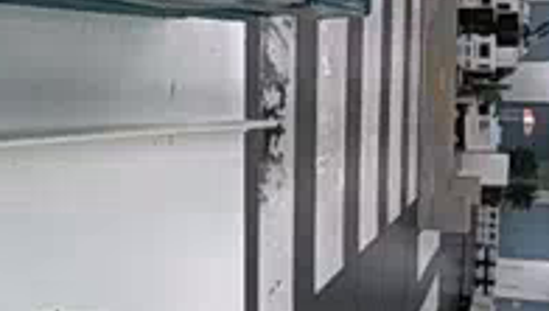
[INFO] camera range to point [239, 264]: 0.65 metres
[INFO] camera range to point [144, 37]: 0.50 metres
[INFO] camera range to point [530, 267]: 13.92 metres
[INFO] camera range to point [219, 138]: 0.60 metres
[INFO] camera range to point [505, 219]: 14.13 metres
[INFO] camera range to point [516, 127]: 13.51 metres
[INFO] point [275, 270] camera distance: 2.76 metres
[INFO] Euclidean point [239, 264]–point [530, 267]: 14.86 metres
